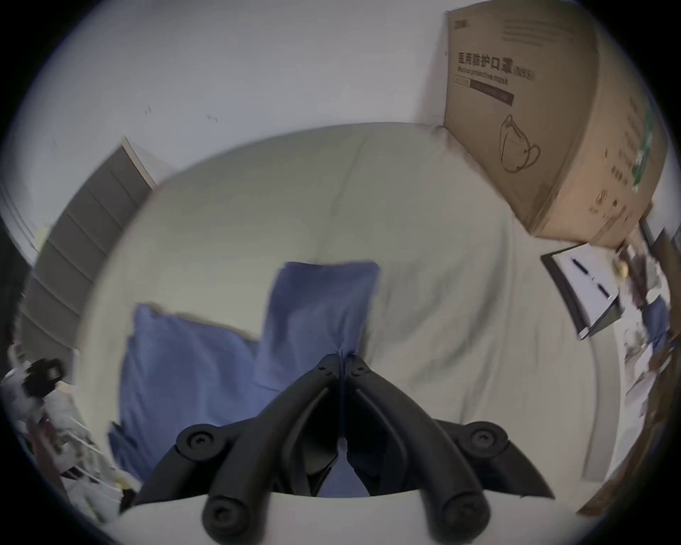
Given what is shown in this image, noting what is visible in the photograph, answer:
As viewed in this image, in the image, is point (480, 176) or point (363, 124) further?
point (363, 124)

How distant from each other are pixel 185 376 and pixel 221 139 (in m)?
0.907

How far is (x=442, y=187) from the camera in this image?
35.0 centimetres

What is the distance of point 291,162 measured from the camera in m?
0.480

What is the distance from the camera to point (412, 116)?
58.7 cm

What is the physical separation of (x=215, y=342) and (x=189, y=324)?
0.238 ft

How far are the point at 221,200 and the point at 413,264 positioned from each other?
1.537 feet

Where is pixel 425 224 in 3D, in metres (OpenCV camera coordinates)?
(0.136, -0.077, 0.298)

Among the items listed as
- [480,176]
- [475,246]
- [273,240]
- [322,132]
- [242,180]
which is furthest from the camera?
[322,132]

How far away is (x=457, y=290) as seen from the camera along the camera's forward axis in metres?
0.232

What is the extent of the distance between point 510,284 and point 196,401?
459 mm

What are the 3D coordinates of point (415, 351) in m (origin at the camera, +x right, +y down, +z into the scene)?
(0.082, 0.086, 0.202)

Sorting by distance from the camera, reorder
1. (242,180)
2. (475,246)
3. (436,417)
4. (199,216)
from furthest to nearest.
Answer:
(242,180)
(199,216)
(475,246)
(436,417)

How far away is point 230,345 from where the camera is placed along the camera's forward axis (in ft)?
0.741

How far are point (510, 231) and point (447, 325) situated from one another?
234mm

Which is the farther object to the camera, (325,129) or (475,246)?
(325,129)

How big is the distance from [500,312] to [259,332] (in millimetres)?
312

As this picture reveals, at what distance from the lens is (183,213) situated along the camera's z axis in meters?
0.450

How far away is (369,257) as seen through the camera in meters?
0.276

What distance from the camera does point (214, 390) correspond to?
0.193 meters

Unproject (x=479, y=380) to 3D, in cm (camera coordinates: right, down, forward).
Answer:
(15.4, 11.9, 16.9)

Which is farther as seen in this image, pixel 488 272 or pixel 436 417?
pixel 488 272

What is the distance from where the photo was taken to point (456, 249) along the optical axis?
10.43 inches
